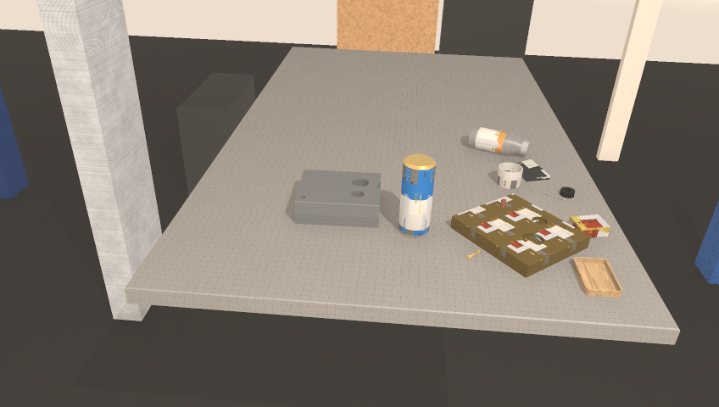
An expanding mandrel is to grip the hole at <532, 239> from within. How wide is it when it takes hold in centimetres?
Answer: 3.6
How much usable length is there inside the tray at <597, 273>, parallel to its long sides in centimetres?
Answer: 7.9
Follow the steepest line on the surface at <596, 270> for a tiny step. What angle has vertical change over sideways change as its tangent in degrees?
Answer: 0
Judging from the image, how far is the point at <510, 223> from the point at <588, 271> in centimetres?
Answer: 14.7
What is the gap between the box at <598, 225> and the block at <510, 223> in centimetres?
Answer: 0.9
